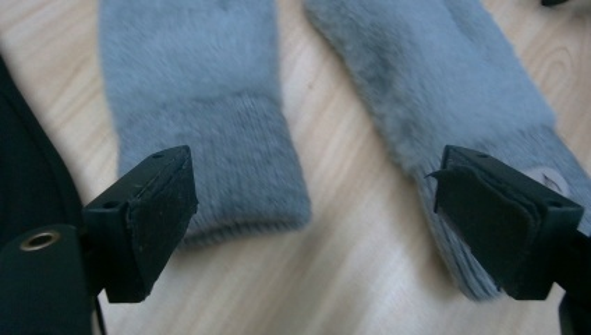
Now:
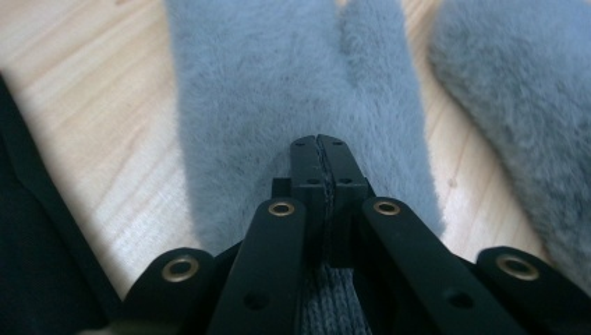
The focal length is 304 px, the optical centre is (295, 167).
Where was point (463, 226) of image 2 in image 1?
[314, 114]
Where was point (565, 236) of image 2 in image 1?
[375, 109]
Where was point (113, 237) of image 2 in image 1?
[60, 125]
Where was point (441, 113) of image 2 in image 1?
[308, 42]
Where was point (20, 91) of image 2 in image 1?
out of view
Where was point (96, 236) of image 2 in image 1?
[48, 124]
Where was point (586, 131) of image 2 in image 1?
[373, 30]
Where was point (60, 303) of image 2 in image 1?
[17, 154]
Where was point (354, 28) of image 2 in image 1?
out of view
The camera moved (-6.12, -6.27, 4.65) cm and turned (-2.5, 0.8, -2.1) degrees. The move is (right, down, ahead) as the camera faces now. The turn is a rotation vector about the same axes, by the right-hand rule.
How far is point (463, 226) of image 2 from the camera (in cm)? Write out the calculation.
Same point in image 1: (314, 114)
Lens distortion: small
Without the rotation = (314, 114) rotated by (2.5, -0.8, 2.1) degrees = (312, 101)
Disparity in x = 312 - 463 = -151 px
Pixels from centre = 312 - 295 = 17 px
Depth = (focal length * move right - pixels from centre * move ahead) / disparity = (304 * (-6.12) - 17 * 4.65) / (-151) = (-1860.48 - 79.05) / (-151) = -1939.53 / (-151) = 12.8 cm
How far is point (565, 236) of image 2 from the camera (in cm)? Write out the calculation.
Same point in image 1: (375, 109)
Lens distortion: small
Without the rotation = (375, 109) rotated by (2.5, -0.8, 2.1) degrees = (374, 98)
Disparity in x = 374 - 565 = -191 px
Pixels from centre = 374 - 295 = 79 px
Depth = (focal length * move right - pixels from centre * move ahead) / disparity = (304 * (-6.12) - 79 * 4.65) / (-191) = (-1860.48 - 367.35) / (-191) = -2227.83 / (-191) = 11.7 cm
